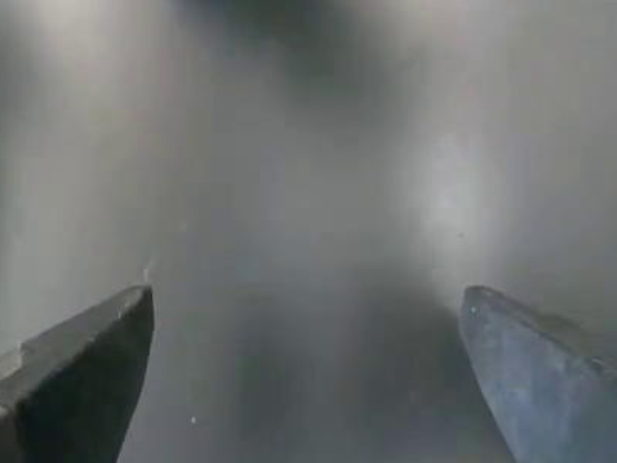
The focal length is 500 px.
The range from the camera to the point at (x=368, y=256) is 6 in.
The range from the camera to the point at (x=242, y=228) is 6 in.
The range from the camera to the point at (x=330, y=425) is 6 in.
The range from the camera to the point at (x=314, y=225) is 6 in.
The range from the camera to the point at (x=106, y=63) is 7 in.
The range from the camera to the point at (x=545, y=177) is 6 in.
